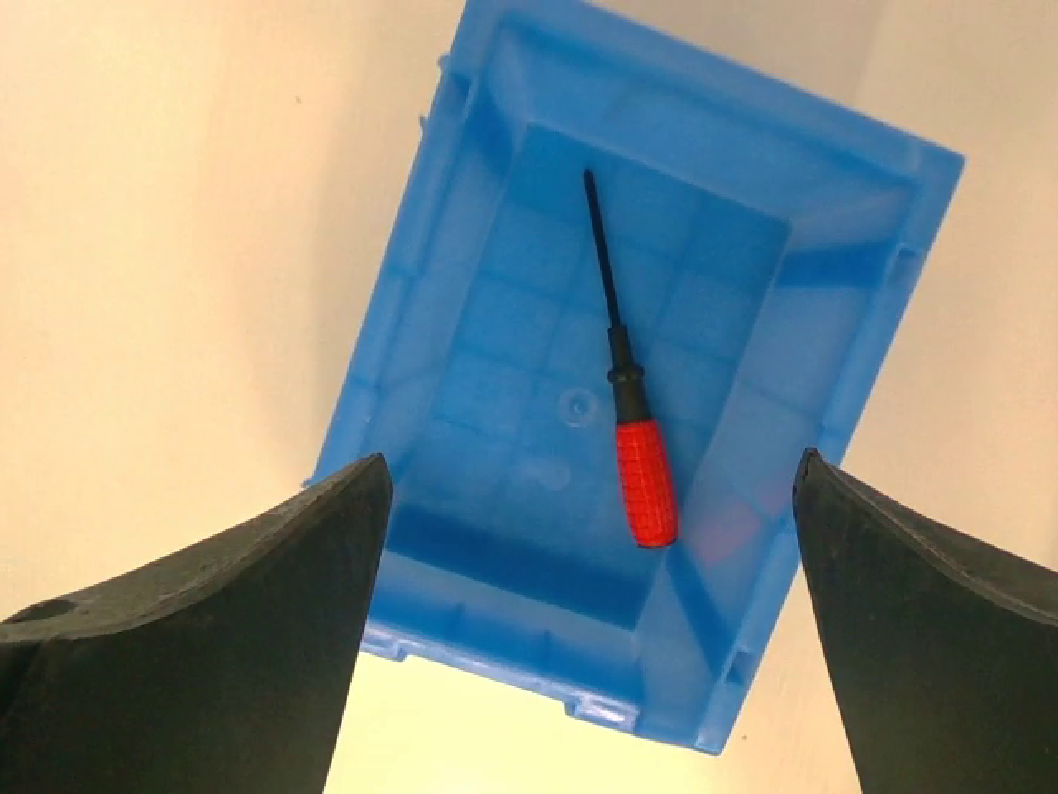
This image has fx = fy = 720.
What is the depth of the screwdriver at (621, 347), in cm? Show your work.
True size ≈ 16.9 cm
Edges: (589, 169), (657, 547)
Size in the image = √((657 − 589)² + (547 − 169)²) = 384 px
Depth = focal length × true size ÷ size in the image = 720 × 16.9 ÷ 384 = 31.7 cm
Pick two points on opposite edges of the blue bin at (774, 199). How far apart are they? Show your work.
True size ≈ 23.8 cm
Edges: (477, 672), (724, 62)
Size in the image = √((724 − 477)² + (672 − 62)²) = 658 px
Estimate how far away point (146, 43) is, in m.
0.297
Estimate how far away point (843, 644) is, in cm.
12.1
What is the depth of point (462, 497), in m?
0.329
